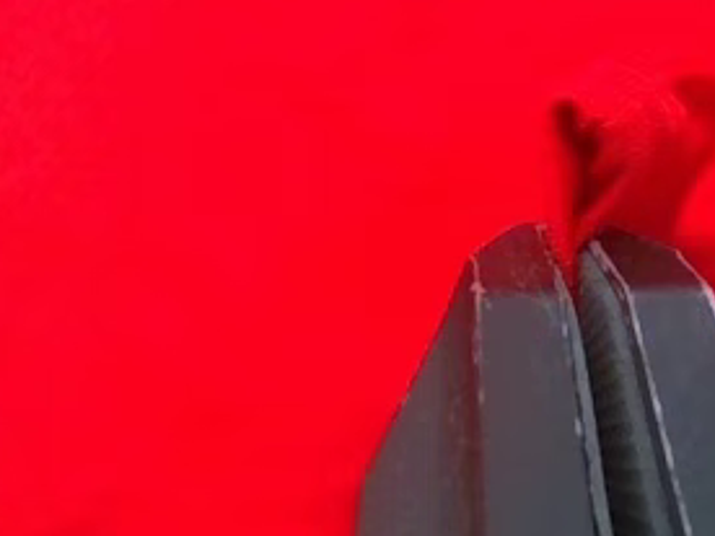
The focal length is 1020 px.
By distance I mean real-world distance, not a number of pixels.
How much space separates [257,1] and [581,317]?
0.216ft

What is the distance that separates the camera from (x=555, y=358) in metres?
0.070

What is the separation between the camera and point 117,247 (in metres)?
0.114

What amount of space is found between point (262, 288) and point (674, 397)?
5.2cm

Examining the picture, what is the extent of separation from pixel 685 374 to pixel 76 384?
6.5cm

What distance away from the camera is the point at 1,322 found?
113 mm

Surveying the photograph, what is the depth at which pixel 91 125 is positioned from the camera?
0.397 ft

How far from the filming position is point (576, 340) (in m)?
0.072

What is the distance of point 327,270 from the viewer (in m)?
0.107

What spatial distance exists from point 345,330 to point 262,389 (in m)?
0.010

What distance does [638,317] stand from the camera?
0.072 meters

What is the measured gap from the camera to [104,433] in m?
0.106

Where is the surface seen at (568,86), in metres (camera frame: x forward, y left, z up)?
(0.106, -0.022, 0.019)

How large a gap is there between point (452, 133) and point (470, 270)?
0.030 m

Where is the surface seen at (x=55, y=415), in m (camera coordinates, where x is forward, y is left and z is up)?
(0.108, 0.030, -0.015)

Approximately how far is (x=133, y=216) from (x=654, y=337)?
0.213 feet

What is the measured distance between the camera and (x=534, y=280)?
77mm

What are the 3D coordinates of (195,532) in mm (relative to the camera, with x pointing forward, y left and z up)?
(100, 15, -25)
